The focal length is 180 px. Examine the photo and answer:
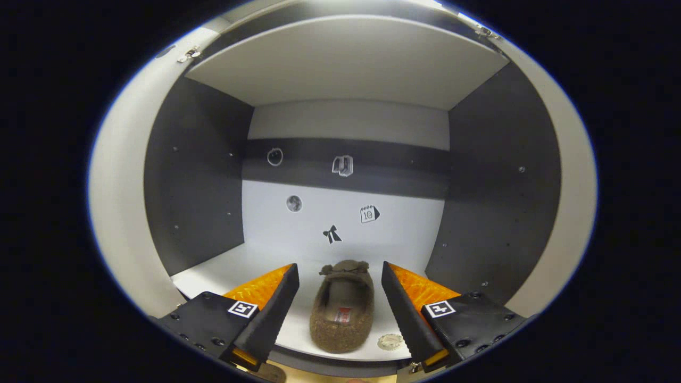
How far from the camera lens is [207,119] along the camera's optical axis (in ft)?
0.786

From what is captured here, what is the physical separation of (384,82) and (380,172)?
21.5 centimetres

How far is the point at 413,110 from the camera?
32.0 cm

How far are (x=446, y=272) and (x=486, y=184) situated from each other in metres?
0.200

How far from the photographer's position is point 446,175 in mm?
325

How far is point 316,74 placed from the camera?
0.235 m

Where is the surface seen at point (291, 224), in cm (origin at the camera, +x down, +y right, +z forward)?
(8.1, -11.9, 40.0)

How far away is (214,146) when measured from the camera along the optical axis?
0.285 meters

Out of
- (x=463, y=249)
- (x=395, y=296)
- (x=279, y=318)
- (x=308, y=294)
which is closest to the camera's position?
(x=279, y=318)

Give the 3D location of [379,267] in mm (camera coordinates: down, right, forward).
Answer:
(199, 95, 377)

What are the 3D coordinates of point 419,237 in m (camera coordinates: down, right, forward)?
(0.110, 0.182, 0.354)

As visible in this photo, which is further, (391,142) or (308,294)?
(391,142)

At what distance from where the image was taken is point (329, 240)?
391 millimetres

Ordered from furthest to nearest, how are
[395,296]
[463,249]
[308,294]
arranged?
[308,294]
[463,249]
[395,296]

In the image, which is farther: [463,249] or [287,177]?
[287,177]

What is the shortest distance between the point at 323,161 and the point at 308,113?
143 mm

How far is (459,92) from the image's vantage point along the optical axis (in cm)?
20.5

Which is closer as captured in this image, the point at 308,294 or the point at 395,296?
the point at 395,296

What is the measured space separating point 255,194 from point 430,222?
43.6 centimetres

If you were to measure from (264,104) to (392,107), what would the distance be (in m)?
0.329

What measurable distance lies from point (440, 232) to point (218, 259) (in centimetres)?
53.2

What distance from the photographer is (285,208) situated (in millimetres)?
396

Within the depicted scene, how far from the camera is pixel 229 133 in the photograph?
320mm
